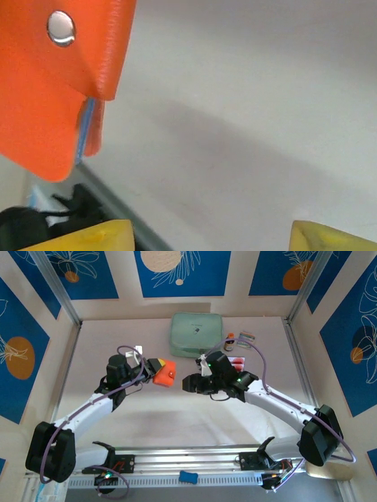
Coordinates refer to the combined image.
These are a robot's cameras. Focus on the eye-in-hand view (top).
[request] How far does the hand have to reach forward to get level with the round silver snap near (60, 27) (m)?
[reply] Approximately 0.031 meters.
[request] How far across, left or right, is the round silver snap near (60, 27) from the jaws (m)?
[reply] From here, 0.043 meters to the left.
